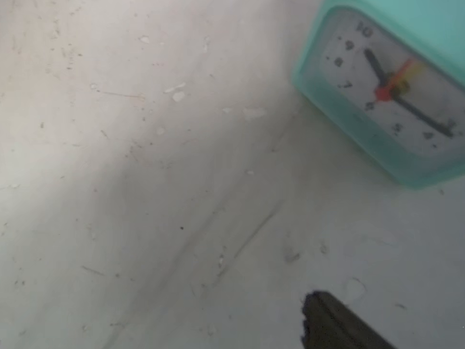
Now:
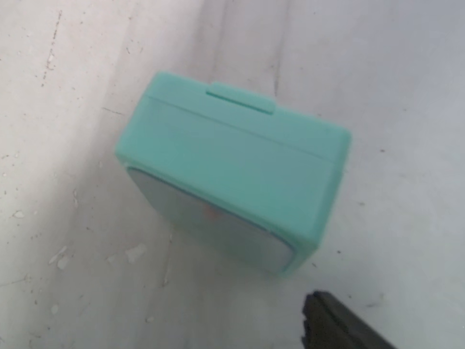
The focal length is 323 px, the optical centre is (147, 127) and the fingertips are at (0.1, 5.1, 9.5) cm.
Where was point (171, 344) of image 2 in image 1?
[263, 199]
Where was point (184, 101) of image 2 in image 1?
out of view
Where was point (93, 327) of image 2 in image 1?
[193, 158]
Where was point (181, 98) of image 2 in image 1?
out of view
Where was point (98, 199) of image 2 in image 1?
[229, 52]
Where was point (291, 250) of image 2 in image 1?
out of view
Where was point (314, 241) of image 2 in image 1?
out of view
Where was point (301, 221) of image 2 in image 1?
out of view
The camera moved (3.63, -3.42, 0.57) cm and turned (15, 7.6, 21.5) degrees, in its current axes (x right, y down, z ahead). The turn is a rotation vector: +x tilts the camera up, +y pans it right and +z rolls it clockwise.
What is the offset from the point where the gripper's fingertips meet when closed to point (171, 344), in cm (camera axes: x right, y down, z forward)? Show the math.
Same point in image 1: (263, 199)
Lens distortion: small, but non-square pixels can throw off triangulation
Depth by eye ≈ 12.9 cm
Right of the camera ≈ 0.9 cm
Down from the camera ≈ 8.1 cm
From the fingertips = (right, down, depth) − fingertips = (0.9, 8.1, 12.9) − (0.1, 5.1, 9.5) = (0.8, 3.0, 3.4) cm
If I closed now, would that point be between the fingertips? no
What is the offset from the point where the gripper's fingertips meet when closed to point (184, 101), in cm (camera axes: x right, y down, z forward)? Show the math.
Same point in image 1: out of view, so can't triangulate
Depth by eye ≈ 9.8 cm
Right of the camera = (x − centre x) × depth / focal length = (184 − 147) × 9.8 / 323 = 1.1 cm
Down from the camera = (y − centre y) × depth / focal length = (101 − 127) × 9.8 / 323 = -0.8 cm
From the fingertips = (right, down, depth) − fingertips = (1.1, -0.8, 9.8) − (0.1, 5.1, 9.5) = (1.0, -5.9, 0.3) cm
If I closed now, would that point be between the fingertips? no
